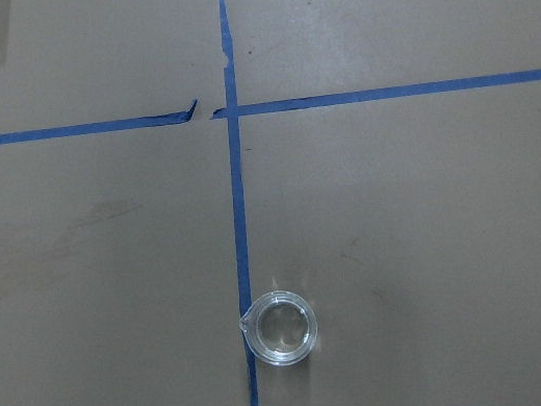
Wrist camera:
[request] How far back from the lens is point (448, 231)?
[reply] 0.397 m
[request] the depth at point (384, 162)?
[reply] 0.414 m
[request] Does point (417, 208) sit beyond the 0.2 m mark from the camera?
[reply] yes
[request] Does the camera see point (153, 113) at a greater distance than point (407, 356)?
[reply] yes
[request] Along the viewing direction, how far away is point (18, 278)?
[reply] 0.409 m
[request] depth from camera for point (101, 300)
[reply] 0.400 m
